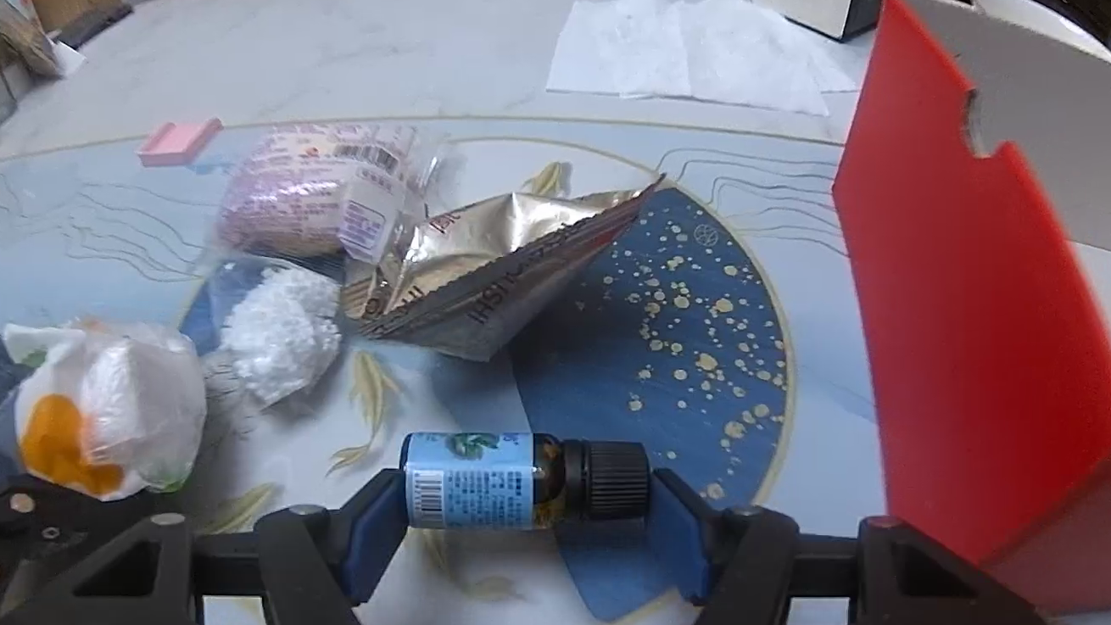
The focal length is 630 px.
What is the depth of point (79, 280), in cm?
26.7
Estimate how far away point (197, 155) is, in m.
0.329
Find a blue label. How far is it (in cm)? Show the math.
Position in the image: (466, 480)
Endpoints: (405, 480), (533, 480)
Size in pixels = 533 − 405 = 128 px
Physical size ≈ 2.7 cm
Depth = focal length × physical size ÷ size in pixels = 630 × 2.7 ÷ 128 = 13.3 cm
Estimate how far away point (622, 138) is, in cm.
30.7
